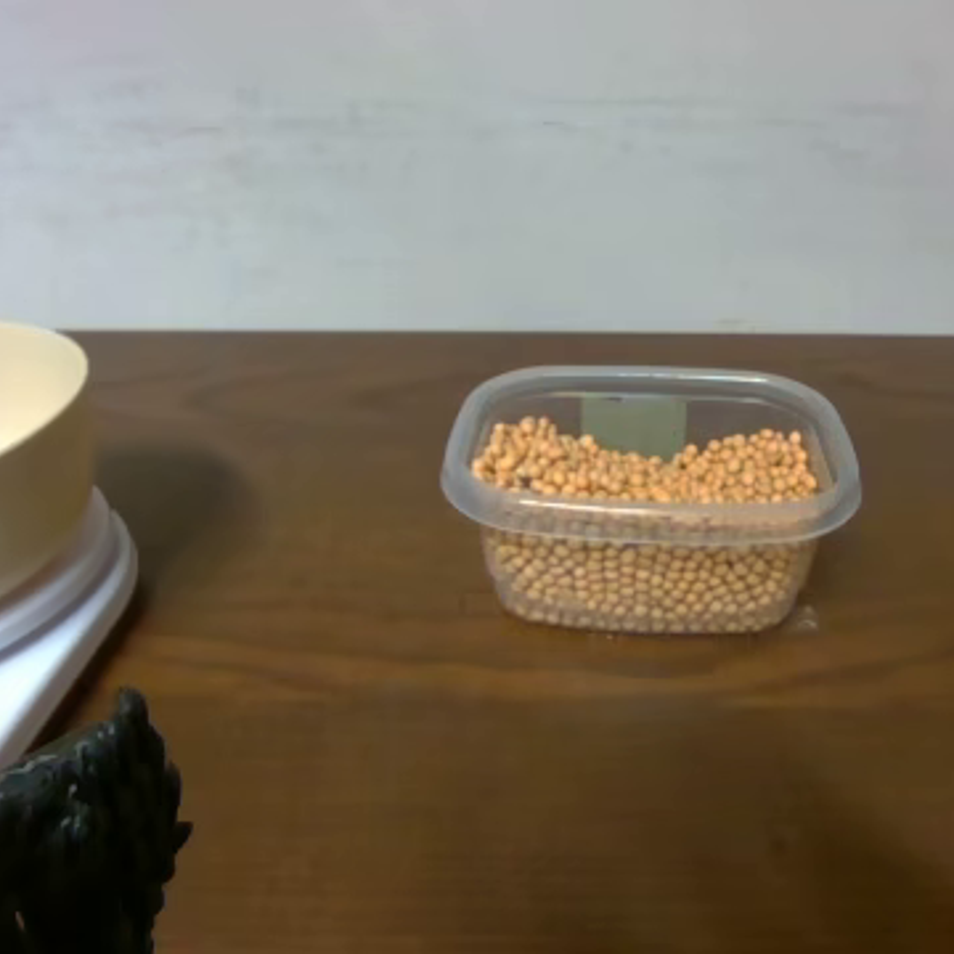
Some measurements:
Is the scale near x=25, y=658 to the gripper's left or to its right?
Horizontally, the scale near x=25, y=658 is offset from the gripper to the left.

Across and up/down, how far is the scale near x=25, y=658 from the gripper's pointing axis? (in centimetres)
In gripper coordinates, pointing the fingers straight at the scale near x=25, y=658 calls for a shift of 19.9cm to the left and 11.6cm down.

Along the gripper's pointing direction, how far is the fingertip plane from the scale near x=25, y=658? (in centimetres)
In the pointing direction, the distance still to close between the jaws and the scale near x=25, y=658 is 17.7cm.

